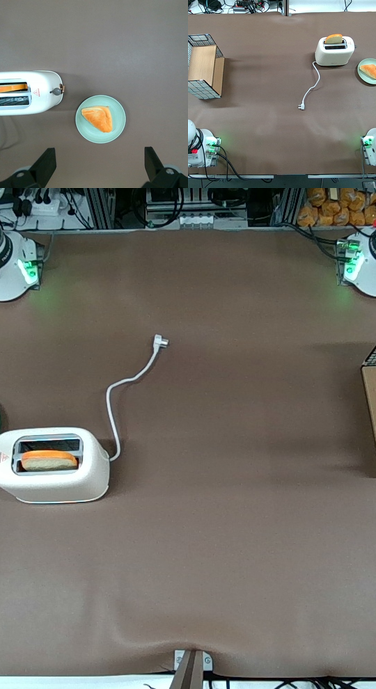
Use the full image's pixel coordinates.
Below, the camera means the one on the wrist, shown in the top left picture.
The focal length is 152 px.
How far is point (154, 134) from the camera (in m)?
0.644
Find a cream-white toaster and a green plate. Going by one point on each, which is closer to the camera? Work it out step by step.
Cream-white toaster: at (21, 93), depth ≈ 44.0 cm
Green plate: at (86, 127), depth ≈ 61.5 cm
Compare the depths: 44.0 < 61.5
Closer: cream-white toaster
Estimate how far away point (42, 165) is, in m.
0.112
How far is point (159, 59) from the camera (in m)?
0.605
